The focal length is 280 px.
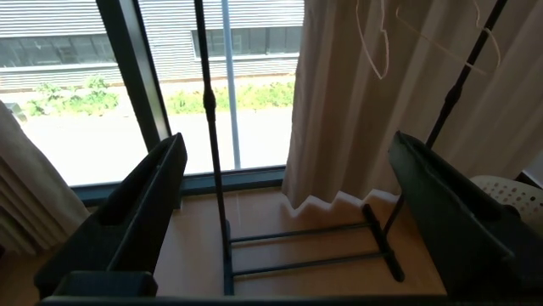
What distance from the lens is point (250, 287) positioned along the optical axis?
1.163 meters

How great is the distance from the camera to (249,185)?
153.3cm

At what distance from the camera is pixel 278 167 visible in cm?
161.4

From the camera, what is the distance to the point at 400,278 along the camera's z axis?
1189 mm
